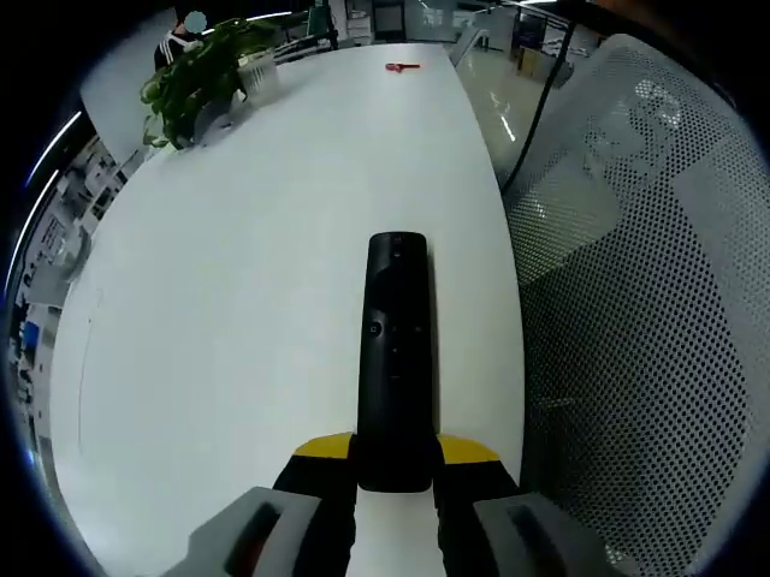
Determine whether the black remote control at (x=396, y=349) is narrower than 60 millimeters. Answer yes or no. yes
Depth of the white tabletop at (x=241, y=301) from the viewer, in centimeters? 16.8
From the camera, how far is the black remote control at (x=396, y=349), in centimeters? 11.6
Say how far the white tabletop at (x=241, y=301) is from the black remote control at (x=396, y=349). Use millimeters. 132
